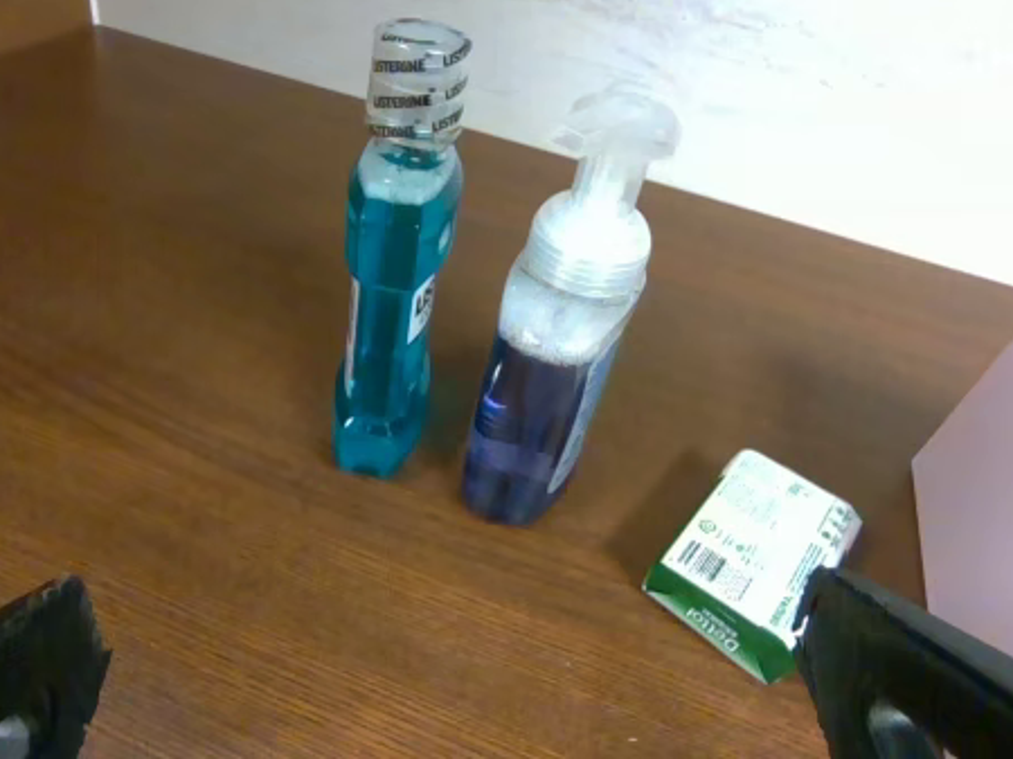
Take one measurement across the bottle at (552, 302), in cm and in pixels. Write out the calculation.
True size ~ 4.2 cm
Edge pixels: (507, 286), (622, 327)
Size in pixels = sqrt((622 - 507)**2 + (327 - 286)**2) = 122 px
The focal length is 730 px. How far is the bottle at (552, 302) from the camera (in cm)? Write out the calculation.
Distance from the camera = focal length * true size / size in pixels = 730 * 4.2 / 122 = 25.1 cm
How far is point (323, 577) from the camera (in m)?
0.27
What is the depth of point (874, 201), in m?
0.56
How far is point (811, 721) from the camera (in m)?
0.26
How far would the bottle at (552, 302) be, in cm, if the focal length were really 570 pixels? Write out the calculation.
Distance from the camera = focal length * true size / size in pixels = 570 * 4.2 / 122 = 19.6 cm
